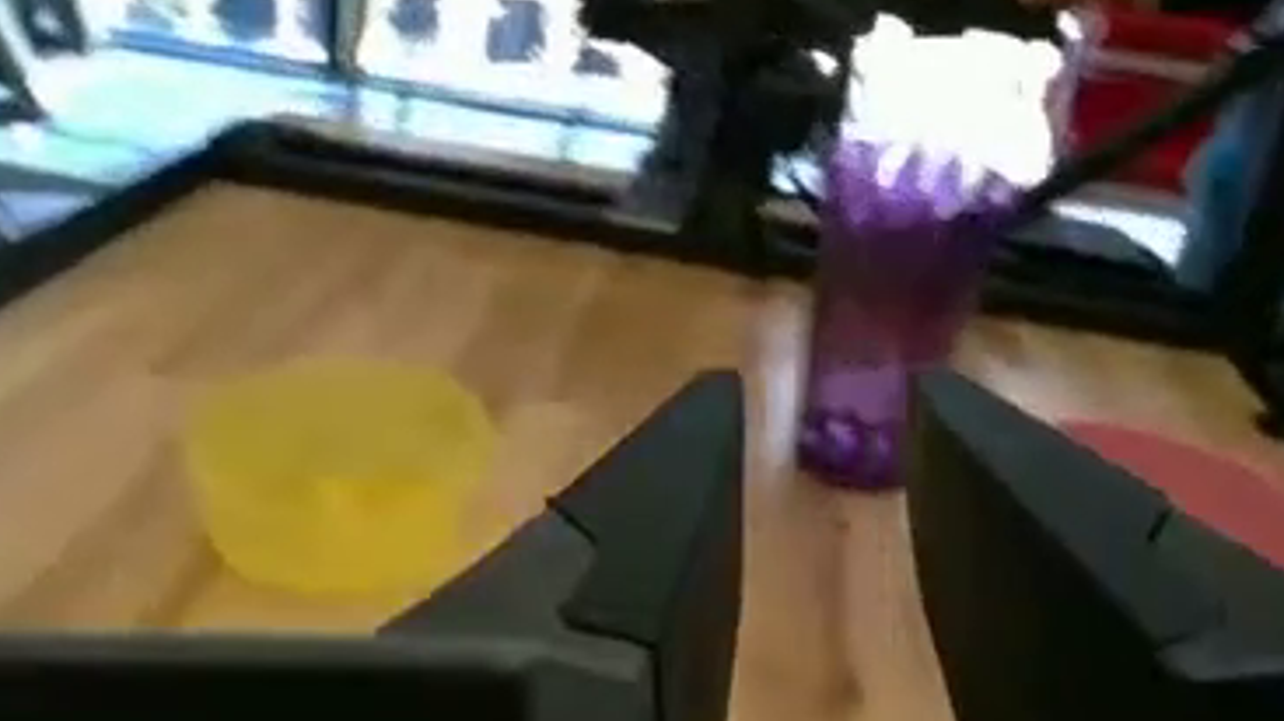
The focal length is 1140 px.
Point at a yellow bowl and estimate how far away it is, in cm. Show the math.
Location: (334, 446)
Endpoints: (190, 477), (481, 477)
Size in the image = 481 − 190 = 291 px
Real size ≈ 11.0 cm
Distance = focal length × real size / size in the image = 1140 × 11.0 / 291 = 43.1 cm
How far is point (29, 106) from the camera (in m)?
1.994
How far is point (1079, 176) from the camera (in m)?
0.775
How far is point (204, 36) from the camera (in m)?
3.615
